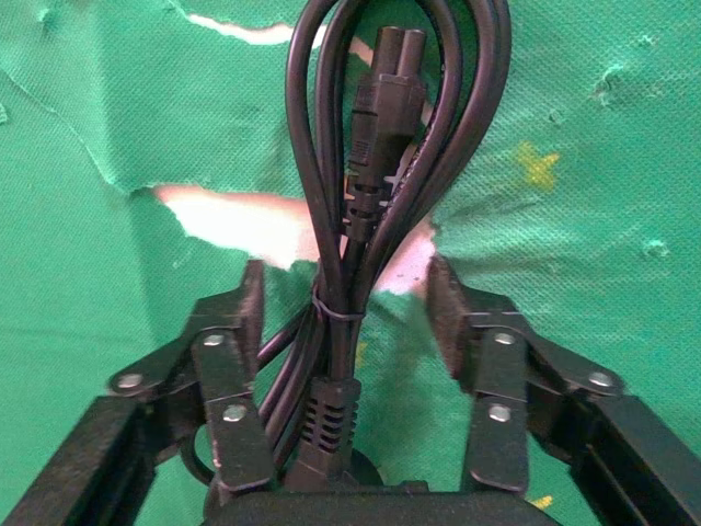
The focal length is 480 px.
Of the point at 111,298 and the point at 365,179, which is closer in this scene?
the point at 365,179

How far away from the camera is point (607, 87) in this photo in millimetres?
147

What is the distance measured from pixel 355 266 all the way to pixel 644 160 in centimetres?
9.5

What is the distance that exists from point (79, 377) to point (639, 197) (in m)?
0.24

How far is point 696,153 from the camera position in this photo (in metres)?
0.15

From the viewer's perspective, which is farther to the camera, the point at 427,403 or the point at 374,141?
the point at 427,403

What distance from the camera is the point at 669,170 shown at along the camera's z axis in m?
0.15

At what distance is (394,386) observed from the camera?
0.19m

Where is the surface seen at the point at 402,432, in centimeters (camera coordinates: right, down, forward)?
(2.1, 7.0, 19.7)

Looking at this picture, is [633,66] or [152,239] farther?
[152,239]

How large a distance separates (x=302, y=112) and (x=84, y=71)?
9.5 cm

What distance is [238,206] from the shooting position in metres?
0.18

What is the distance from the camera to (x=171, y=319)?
20.1 centimetres

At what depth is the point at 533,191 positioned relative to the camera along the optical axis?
158 millimetres

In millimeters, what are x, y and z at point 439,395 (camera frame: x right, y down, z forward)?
(35, 52, 189)

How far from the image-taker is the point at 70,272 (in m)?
0.20

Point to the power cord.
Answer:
(379, 209)

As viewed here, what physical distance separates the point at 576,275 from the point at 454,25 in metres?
0.09
